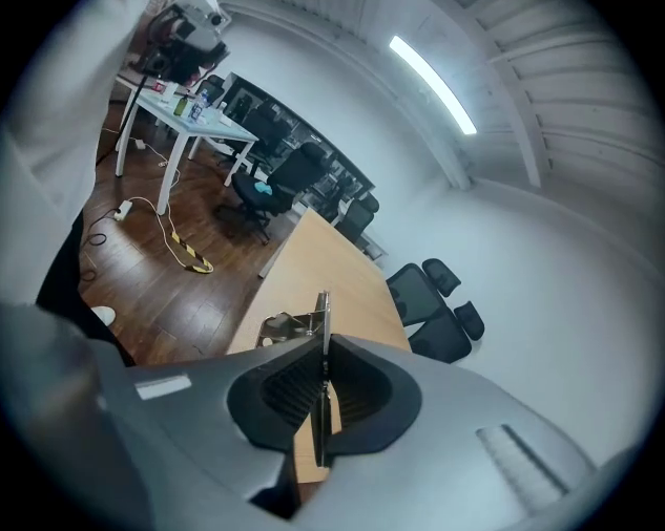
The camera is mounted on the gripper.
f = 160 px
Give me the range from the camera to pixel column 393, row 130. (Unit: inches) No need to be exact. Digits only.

70

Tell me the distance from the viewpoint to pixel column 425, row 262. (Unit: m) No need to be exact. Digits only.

1.00

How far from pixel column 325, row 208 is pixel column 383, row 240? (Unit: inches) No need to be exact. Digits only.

38

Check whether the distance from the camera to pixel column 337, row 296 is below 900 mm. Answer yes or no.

Yes.

